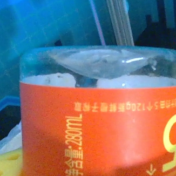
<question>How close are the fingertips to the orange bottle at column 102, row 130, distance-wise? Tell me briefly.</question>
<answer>The orange bottle at column 102, row 130 is 4.2 centimetres away.</answer>
